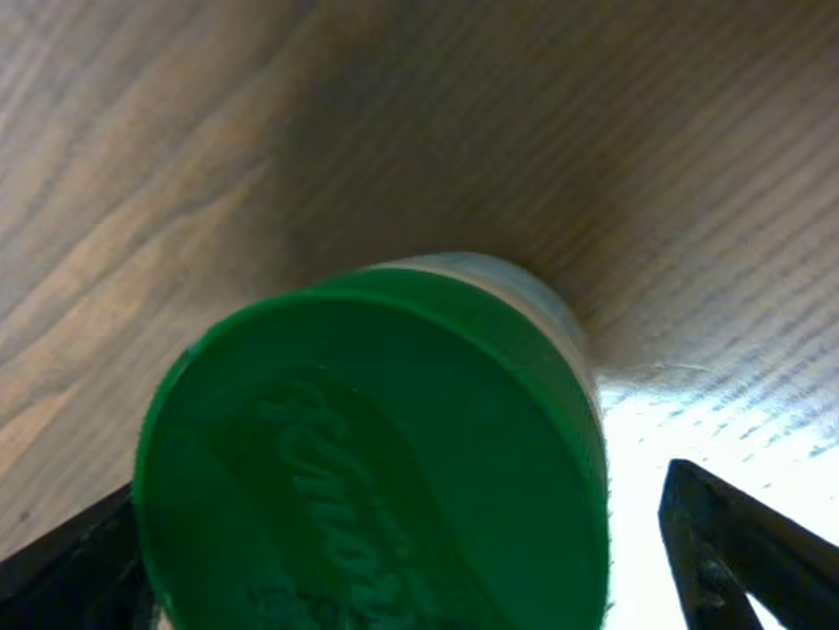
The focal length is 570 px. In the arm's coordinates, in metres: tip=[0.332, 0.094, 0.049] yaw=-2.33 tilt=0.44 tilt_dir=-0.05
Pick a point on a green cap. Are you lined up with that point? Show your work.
Green cap: pixel (371, 480)
Where the gripper would land: (406, 521)
Gap right in the image ≈ 0.001 m
Gap up in the image ≈ 0.015 m
Image right, in the arm's axes = (cos(yaw), sin(yaw)) = (cos(-2.33), sin(-2.33)) = (-0.688, -0.725)
Image up, in the arm's axes = (-sin(yaw), cos(yaw)) = (0.725, -0.688)
Move = gap right × image right + gap up × image up = 0.001 × (-0.688, -0.725) + 0.015 × (0.725, -0.688) = (0.010, -0.011) m
New position = tip + move = (0.332, 0.094) + (0.010, -0.011) = (0.342, 0.083) m
Length of the move = √(0.010² + (-0.011)²) = 0.015 m
Lined up (within 0.02 m)? 0.015 < 0.02, so yes
